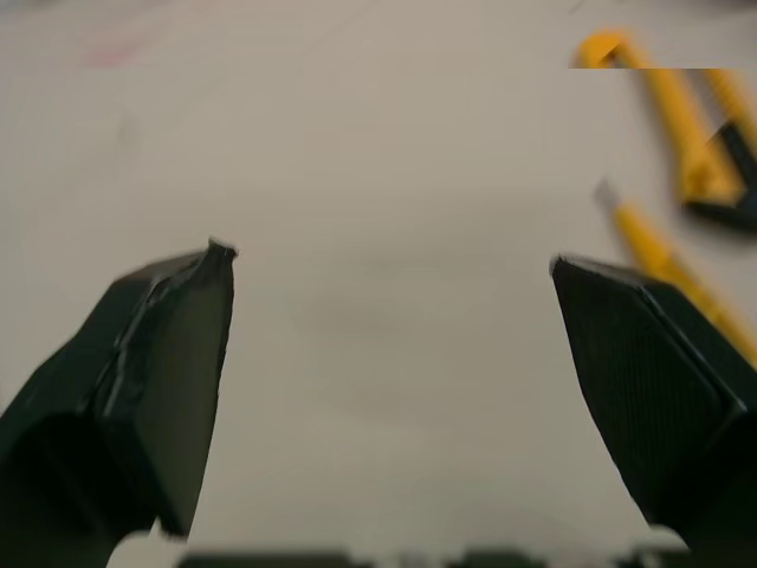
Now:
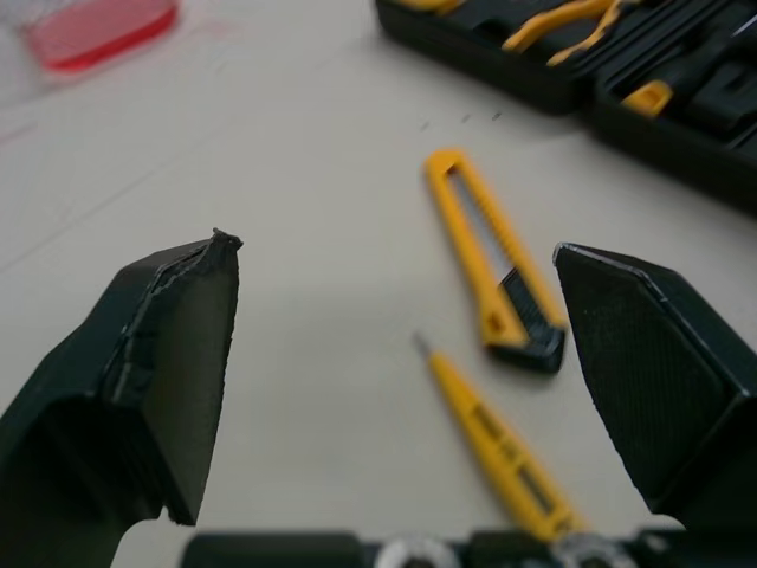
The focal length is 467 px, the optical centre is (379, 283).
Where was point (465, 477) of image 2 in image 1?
hidden
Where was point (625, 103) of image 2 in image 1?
out of view
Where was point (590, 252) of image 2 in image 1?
on the gripper
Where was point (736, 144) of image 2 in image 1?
out of view
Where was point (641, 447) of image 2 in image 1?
on the gripper
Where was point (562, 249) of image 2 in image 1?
on the gripper
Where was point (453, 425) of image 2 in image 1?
hidden
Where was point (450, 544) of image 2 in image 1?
on the gripper
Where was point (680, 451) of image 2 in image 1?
on the gripper
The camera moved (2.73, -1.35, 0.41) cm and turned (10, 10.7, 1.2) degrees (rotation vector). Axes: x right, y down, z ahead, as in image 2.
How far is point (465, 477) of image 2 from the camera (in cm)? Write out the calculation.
Same point in image 1: hidden, so can't triangulate
Estimated depth ≈ 17.3 cm
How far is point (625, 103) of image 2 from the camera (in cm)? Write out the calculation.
Same point in image 1: out of view, so can't triangulate
Estimated depth ≈ 25.6 cm
